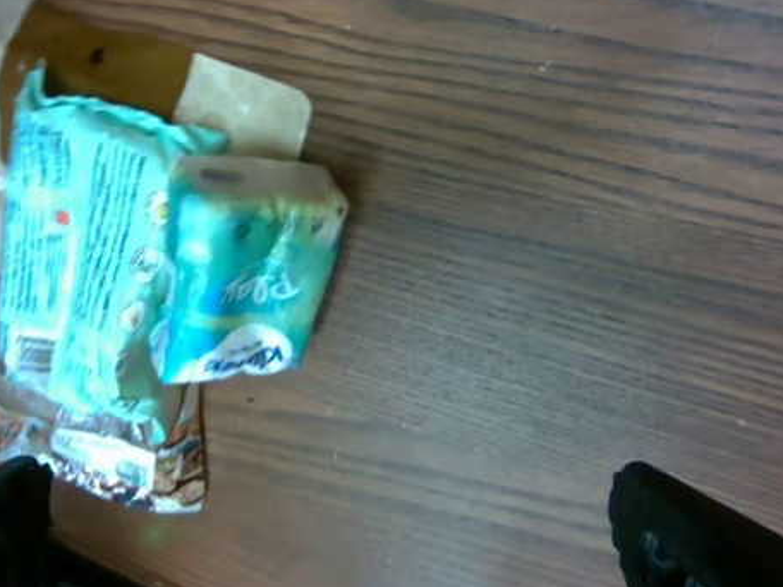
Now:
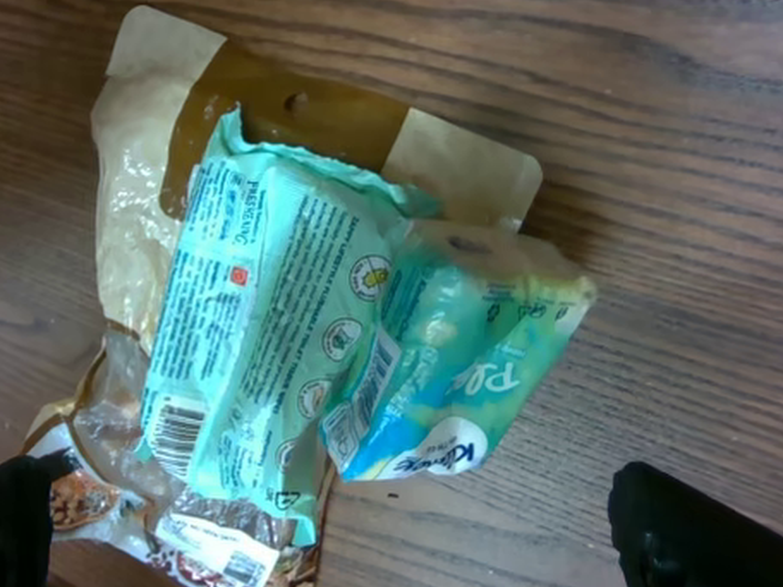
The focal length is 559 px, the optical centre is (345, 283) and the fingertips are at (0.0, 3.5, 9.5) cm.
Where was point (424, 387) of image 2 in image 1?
[199, 298]
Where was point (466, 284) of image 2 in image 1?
[208, 208]
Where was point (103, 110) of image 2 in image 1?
out of view
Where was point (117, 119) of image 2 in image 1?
out of view
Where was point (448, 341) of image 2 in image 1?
[205, 258]
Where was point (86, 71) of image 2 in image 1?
out of view
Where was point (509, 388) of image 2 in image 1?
[293, 295]
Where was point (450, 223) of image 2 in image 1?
[225, 157]
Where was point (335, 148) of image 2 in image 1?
[134, 95]
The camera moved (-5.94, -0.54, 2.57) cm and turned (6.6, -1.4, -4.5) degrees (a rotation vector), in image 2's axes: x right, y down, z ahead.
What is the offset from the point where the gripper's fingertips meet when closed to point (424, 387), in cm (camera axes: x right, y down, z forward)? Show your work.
In image 1: (199, 298)
Lens distortion: small
Corrected for the turn = (199, 298) rotated by (-6.6, 1.4, 4.5) degrees = (209, 352)
Parallax in x = 209 - 424 = -215 px
Pixels from centre = 209 - 345 = -136 px
Depth = (focal length × move right - pixels from centre × move ahead) / parallax = (559 × (-5.94) - (-136) × 2.57) / (-215) = (-3320.46 - (-349.52)) / (-215) = -2970.94 / (-215) = 13.8 cm
Right of the camera = (x - centre x) × depth / focal length = (424 - 345) × 13.8 / 559 = 2.0 cm
Down from the camera = (y - centre y) × depth / focal length = (387 - 283) × 13.8 / 559 = 2.6 cm
Offset = (right, down, depth) - fingertips = (2.0, 2.6, 13.8) - (0.0, 3.5, 9.5) = (2.0, -0.9, 4.3) cm
Between the fingers? no
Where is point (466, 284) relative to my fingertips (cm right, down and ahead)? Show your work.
In image 1: (208, 208)
Lens distortion: small
Corrected for the turn = (208, 208) rotated by (-6.6, 1.4, 4.5) degrees = (227, 263)
Parallax in x = 227 - 466 = -239 px
Pixels from centre = 227 - 345 = -118 px
Depth = (focal length × move right - pixels from centre × move ahead) / parallax = (559 × (-5.94) - (-118) × 2.57) / (-239) = (-3320.46 - (-303.26)) / (-239) = -3017.2 / (-239) = 12.6 cm
Right of the camera = (x - centre x) × depth / focal length = (466 - 345) × 12.6 / 559 = 2.7 cm
Down from the camera = (y - centre y) × depth / focal length = (284 - 283) × 12.6 / 559 = 0.0 cm
Offset = (right, down, depth) - fingertips = (2.7, 0.0, 12.6) - (0.0, 3.5, 9.5) = (2.7, -3.5, 3.1) cm
Between the fingers? no
